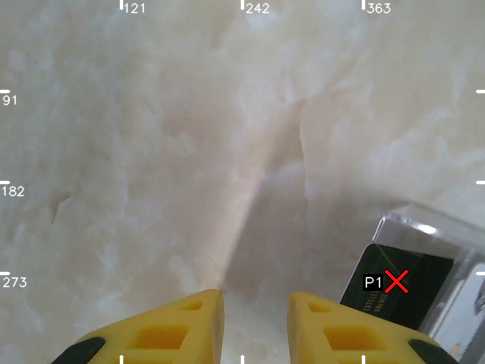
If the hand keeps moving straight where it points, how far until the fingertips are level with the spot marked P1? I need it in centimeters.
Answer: Only counting the approach direction, the spot marked P1 is forward of the fingertip plane by 2.5 cm.
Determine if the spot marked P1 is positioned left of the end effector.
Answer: No
